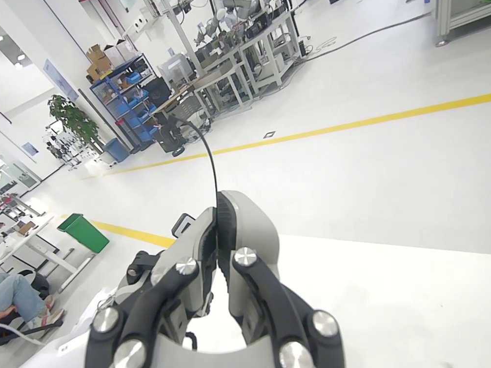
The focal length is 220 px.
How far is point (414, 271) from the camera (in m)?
0.37
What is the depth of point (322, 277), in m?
0.44
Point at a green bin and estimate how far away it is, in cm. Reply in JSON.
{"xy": [75, 226], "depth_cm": 242.8}
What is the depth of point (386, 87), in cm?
204.4
